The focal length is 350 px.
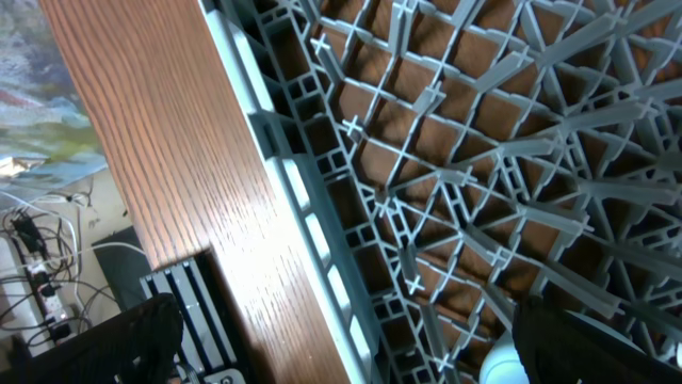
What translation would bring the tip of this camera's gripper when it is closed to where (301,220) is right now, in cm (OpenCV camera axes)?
(-2.6, -1.6, 12.6)

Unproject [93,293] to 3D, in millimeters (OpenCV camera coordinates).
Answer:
(-968, 389, 1323)

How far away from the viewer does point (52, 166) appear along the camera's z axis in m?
1.025

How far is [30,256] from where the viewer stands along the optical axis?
1.330 metres

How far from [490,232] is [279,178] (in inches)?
7.35

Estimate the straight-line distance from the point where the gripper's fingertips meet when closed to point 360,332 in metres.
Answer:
0.172

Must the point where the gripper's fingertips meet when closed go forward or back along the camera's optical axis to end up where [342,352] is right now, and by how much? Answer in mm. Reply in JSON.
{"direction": "forward", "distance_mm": 127}

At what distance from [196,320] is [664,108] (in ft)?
1.420

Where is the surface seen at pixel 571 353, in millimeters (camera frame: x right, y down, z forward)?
(47, 33, 70)

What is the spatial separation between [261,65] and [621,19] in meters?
0.275

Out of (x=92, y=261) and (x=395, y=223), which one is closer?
(x=395, y=223)

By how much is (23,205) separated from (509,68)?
67.93 inches

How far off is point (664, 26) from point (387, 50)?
0.681 ft

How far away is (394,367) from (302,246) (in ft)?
0.532

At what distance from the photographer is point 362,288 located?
0.984ft

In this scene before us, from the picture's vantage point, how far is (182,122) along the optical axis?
32.5 cm

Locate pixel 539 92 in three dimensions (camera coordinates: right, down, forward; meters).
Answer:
(0.156, -0.080, 0.274)

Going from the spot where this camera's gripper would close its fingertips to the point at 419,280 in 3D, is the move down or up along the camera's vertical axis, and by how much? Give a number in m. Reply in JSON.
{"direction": "down", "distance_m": 0.039}

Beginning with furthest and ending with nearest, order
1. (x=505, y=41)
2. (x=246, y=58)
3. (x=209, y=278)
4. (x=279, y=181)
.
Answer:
(x=209, y=278) → (x=505, y=41) → (x=246, y=58) → (x=279, y=181)

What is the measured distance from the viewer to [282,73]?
299mm

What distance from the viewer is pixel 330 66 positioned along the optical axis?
0.939 feet

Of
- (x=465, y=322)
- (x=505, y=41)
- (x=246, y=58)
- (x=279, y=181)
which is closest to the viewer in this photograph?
(x=279, y=181)

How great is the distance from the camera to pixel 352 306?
0.257m

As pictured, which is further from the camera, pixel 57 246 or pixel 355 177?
pixel 57 246

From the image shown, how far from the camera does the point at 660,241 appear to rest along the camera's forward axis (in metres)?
0.275

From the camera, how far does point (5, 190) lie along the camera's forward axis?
3.508ft

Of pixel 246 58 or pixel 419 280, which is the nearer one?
pixel 246 58
